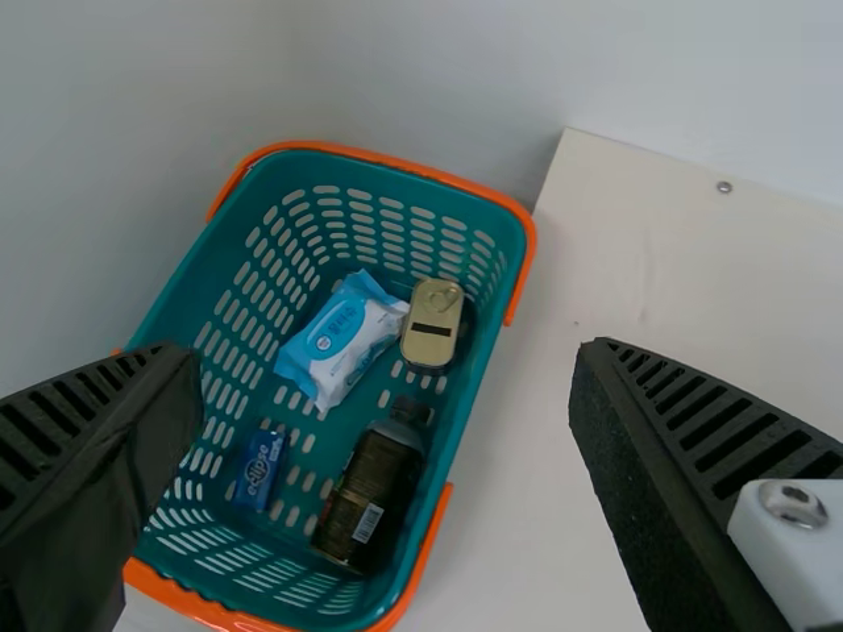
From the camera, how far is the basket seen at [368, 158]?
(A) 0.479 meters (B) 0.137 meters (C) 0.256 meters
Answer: (A) 0.479 meters
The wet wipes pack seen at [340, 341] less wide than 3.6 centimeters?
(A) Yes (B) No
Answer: (B) No
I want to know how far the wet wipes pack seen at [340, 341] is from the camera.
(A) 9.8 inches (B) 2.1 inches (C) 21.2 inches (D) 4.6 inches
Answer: (C) 21.2 inches
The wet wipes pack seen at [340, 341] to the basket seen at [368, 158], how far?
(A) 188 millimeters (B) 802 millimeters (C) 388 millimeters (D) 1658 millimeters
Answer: (A) 188 millimeters
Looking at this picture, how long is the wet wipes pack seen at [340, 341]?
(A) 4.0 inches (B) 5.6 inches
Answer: (B) 5.6 inches
